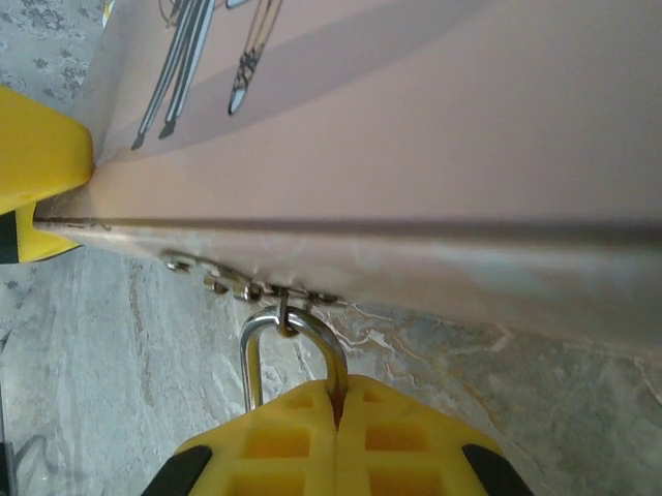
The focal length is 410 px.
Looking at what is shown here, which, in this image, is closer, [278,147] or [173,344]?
[278,147]

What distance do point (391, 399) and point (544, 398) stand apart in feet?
0.136

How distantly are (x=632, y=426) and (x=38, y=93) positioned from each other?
668 mm

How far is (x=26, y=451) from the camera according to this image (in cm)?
33.9

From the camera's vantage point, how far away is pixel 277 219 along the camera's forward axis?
4.2cm

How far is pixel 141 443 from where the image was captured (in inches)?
8.44

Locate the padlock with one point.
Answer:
(249, 372)

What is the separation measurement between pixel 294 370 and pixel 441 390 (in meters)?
0.061

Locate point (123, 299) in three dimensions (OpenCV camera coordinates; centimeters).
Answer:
(-15.1, 3.7, 29.0)

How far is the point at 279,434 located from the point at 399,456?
2.3 cm

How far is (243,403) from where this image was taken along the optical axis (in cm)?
16.7

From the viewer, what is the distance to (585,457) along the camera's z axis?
0.086 m

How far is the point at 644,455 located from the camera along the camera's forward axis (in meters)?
0.080

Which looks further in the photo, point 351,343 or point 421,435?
point 351,343

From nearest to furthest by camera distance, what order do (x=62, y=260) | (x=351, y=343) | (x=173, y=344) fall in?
(x=351, y=343) → (x=173, y=344) → (x=62, y=260)

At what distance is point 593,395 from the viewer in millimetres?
88

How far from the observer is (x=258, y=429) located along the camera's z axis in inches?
2.78

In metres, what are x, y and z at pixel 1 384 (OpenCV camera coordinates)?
(-0.389, 0.161, 0.470)
